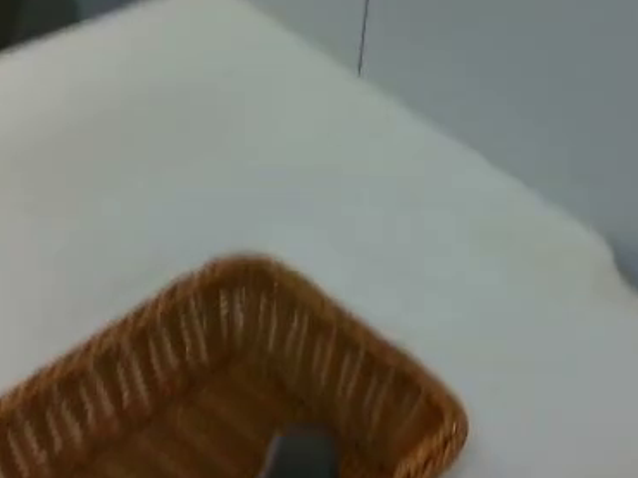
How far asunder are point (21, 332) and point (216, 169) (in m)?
0.219

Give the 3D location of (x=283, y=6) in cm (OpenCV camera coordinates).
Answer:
(-3.4, -22.4, 100.4)

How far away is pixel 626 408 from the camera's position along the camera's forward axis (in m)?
0.686

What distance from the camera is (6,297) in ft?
2.352

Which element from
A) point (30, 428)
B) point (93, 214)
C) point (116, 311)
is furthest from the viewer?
point (93, 214)

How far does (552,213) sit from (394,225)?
5.04 inches

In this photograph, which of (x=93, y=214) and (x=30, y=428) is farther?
(x=93, y=214)

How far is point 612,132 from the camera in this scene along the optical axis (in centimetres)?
76.7

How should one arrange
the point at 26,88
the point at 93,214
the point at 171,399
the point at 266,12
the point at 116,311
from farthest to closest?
the point at 266,12 > the point at 26,88 > the point at 93,214 > the point at 116,311 > the point at 171,399

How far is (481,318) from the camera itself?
736 mm

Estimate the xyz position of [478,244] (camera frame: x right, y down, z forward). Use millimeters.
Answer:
(120, 4, 795)

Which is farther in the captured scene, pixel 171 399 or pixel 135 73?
pixel 135 73

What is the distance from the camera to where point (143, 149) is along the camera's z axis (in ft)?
2.799

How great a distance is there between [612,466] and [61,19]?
1.011 meters

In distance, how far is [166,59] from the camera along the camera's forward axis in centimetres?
95.7

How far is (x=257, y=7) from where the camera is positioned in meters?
1.036

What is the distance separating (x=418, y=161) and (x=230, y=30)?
255mm

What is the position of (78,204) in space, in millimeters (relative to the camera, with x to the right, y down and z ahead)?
(-184, -26, 796)

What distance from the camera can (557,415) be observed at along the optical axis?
0.677 meters

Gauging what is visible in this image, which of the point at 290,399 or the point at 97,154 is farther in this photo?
the point at 97,154

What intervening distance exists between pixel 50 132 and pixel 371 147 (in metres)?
0.267

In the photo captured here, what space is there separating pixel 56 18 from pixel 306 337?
2.976 ft

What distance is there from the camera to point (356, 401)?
24.94 inches
